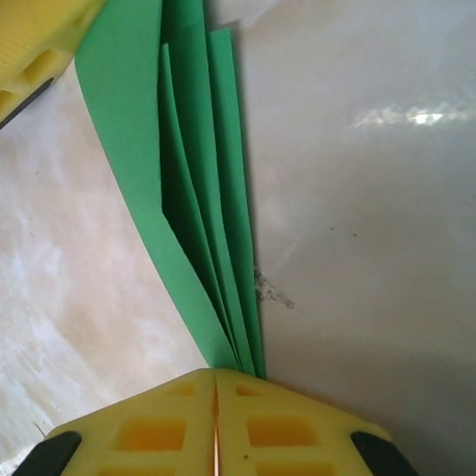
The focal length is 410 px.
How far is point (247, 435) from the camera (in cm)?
6.3
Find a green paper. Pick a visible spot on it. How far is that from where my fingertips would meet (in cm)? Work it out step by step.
Where the fingertips would meet: at (219, 388), depth ≈ 9.3 cm
Green paper: at (220, 44), depth ≈ 7.0 cm
Forward = object depth − fingertip depth = 7.0 − 9.3 = -2.3 cm
Right of the fingertips ≈ 0.0 cm
Down from the fingertips ≈ -6.8 cm
Straight-line distance = √(forward² + right² + down²) = √((-2.3)² + 0.0² + (-6.8)²) = 7.2 cm
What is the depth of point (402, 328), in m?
0.063
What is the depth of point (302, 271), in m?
0.072
